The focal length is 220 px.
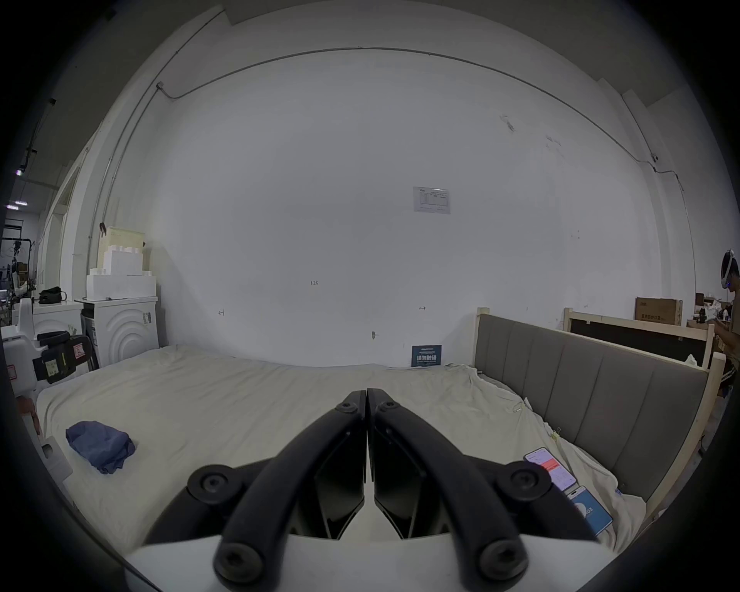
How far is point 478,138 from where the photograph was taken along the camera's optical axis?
3.515ft

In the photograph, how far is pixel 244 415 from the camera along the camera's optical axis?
0.532 meters

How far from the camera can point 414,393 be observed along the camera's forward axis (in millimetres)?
760

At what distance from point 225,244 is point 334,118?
41.89 inches

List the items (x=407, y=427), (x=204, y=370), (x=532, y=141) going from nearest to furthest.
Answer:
(x=407, y=427) < (x=204, y=370) < (x=532, y=141)

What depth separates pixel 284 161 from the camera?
1116 millimetres

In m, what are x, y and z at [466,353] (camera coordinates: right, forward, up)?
(0.526, 1.097, -0.309)

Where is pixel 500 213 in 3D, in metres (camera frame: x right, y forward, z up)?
(0.761, 1.080, 0.488)

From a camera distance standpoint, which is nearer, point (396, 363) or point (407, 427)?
point (407, 427)

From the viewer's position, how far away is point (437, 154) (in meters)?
1.086

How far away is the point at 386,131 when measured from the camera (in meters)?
1.092

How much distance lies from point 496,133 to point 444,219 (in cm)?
84.9

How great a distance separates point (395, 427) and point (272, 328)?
1206mm

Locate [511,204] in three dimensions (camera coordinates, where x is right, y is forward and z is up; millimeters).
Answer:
(852, 1075, 555)

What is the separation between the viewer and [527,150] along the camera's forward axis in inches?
41.59

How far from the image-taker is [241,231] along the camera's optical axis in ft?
3.721

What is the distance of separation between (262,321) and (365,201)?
87.4 cm

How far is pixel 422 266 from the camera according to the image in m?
1.101

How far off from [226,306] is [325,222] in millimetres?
782

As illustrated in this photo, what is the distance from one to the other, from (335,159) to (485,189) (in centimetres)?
89.4

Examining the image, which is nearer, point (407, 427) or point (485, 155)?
point (407, 427)

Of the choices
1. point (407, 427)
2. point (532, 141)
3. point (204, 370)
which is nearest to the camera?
point (407, 427)

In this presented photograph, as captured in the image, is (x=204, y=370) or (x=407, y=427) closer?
(x=407, y=427)
